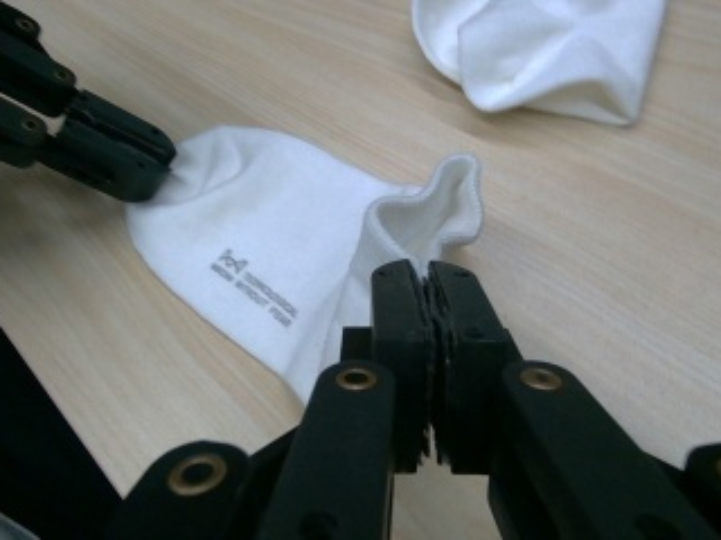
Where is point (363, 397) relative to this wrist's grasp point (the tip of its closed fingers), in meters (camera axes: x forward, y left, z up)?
(-0.047, 0.012, -0.010)

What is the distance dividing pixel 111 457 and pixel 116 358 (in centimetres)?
3.5

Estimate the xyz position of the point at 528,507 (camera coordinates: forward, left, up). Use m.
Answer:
(0.062, -0.021, -0.030)

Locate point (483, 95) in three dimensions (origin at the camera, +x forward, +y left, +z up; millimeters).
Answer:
(189, -48, 68)

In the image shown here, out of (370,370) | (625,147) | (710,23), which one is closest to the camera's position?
(370,370)

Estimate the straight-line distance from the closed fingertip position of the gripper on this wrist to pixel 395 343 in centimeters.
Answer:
3.9

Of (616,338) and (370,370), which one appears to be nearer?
(370,370)

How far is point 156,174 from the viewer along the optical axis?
0.645 feet

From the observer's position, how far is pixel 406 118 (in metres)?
0.207

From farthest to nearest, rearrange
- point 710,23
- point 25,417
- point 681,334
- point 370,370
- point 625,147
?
point 25,417
point 710,23
point 625,147
point 681,334
point 370,370

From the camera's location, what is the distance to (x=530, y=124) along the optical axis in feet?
0.632

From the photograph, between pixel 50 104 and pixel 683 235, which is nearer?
pixel 683 235

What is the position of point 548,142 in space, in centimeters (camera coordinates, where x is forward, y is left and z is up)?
(18.7, -7.3, 4.9)

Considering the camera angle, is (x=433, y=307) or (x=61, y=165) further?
(x=61, y=165)

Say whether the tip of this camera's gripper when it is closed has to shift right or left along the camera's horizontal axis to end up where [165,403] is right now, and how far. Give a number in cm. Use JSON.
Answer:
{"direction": "left", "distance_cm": 7.7}

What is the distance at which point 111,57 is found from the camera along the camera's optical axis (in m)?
0.271

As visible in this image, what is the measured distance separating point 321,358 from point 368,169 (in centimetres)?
8.4

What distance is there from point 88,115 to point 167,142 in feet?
0.096

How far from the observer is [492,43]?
189mm

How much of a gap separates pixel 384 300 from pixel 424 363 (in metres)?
0.015

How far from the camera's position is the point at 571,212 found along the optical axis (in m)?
0.170

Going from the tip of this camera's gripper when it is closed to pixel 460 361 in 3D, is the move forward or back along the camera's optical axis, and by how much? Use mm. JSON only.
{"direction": "back", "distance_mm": 40}

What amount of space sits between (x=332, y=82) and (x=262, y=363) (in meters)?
0.135

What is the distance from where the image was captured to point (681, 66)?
7.57 inches

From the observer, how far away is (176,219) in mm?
202

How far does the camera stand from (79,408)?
0.561 feet

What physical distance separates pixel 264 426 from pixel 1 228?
0.161m
